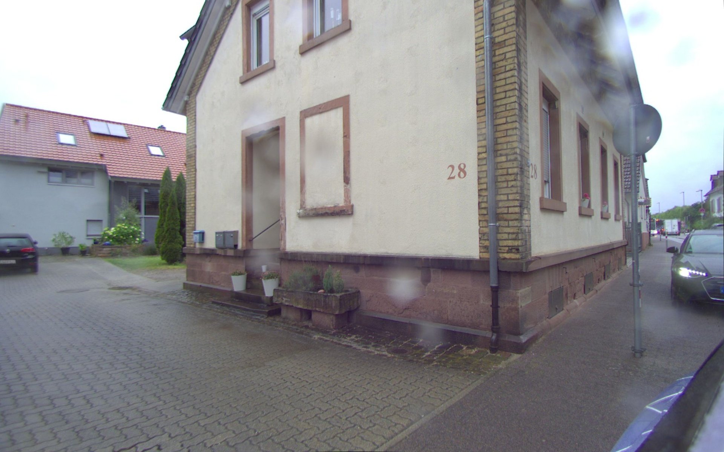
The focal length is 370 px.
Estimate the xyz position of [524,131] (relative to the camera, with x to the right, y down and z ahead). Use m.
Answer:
(2.15, -1.11, 4.81)

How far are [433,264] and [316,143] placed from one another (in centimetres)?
332

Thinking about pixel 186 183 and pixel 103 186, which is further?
pixel 103 186

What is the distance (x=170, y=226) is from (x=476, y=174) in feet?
51.6

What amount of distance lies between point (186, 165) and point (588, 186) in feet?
34.1

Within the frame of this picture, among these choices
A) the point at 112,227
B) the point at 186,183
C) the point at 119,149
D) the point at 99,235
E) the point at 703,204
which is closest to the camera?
the point at 186,183

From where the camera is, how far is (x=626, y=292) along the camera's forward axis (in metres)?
8.38

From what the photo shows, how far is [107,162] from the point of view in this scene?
82.3 feet

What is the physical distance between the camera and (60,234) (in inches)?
922

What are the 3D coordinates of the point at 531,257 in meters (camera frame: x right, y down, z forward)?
(2.28, 0.45, 4.88)

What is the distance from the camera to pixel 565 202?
6422 millimetres

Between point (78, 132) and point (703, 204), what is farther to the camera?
point (703, 204)

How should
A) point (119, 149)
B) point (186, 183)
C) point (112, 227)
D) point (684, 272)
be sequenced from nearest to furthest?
point (684, 272), point (186, 183), point (112, 227), point (119, 149)

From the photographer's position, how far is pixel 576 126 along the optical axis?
753 cm

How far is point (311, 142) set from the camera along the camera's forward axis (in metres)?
7.31

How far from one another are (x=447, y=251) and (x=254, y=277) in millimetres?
5183

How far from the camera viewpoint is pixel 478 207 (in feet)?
16.7

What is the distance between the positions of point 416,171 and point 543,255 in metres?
2.12

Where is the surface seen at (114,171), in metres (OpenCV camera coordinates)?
(-15.89, -3.16, 24.48)

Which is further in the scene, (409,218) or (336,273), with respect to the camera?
(336,273)

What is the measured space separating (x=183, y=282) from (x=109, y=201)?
19298 mm

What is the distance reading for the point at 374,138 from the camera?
20.5ft

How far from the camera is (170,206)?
56.5ft
